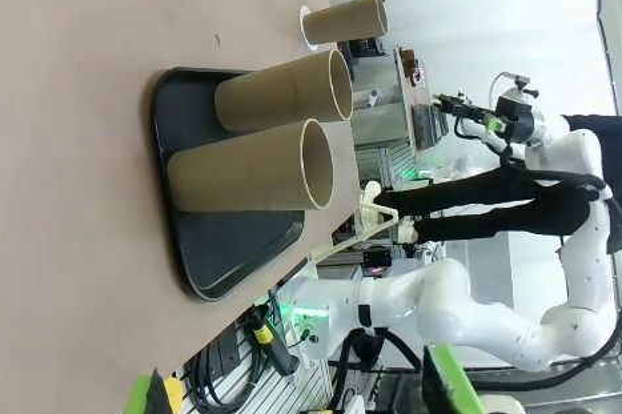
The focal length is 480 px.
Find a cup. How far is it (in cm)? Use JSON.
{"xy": [312, 85], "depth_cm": 51.3}
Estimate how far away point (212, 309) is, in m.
0.53
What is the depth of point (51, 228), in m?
0.33
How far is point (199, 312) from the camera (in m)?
0.51
